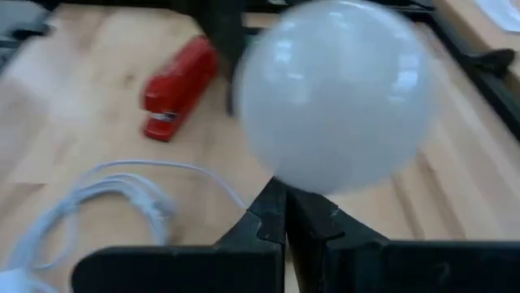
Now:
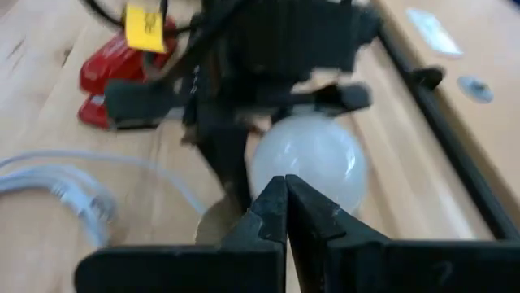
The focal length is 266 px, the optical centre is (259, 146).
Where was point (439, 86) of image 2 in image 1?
[512, 71]
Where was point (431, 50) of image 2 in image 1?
[500, 30]
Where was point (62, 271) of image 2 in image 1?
hidden
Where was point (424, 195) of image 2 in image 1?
[496, 194]
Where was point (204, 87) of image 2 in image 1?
moved
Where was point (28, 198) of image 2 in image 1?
[107, 201]
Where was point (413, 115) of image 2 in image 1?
[478, 106]
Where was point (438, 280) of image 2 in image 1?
on the gripper
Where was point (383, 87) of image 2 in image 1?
[439, 79]
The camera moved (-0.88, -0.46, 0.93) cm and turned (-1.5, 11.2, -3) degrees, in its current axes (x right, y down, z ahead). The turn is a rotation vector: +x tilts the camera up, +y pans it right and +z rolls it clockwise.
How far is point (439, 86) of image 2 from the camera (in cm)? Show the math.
Match in image 1: (512, 71)
Lens distortion: small
Without the rotation = (512, 71) rotated by (1.5, -11.2, 3) degrees = (432, 85)
Parallax in x = 432 - 439 = -7 px, too small to triangulate
Depth ≈ 52.2 cm
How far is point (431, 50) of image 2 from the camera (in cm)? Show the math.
Match in image 1: (500, 30)
Lens distortion: small
Without the rotation = (500, 30) rotated by (1.5, -11.2, 3) degrees = (425, 48)
Parallax in x = 425 - 431 = -6 px, too small to triangulate
Depth ≈ 61.0 cm
